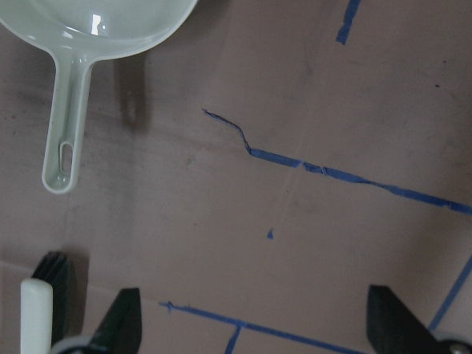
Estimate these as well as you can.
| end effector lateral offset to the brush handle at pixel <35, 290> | Left by 0.24 m. |
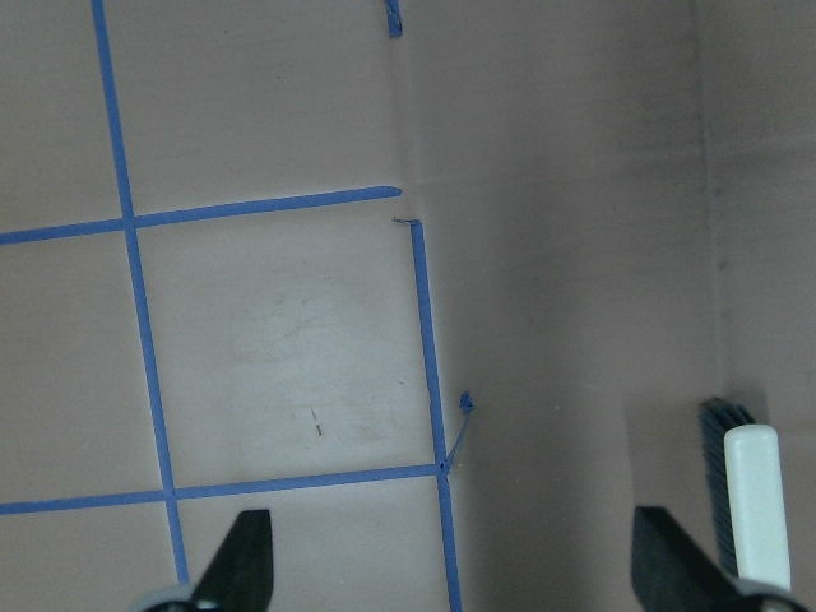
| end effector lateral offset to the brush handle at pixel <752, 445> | Right by 0.24 m. |
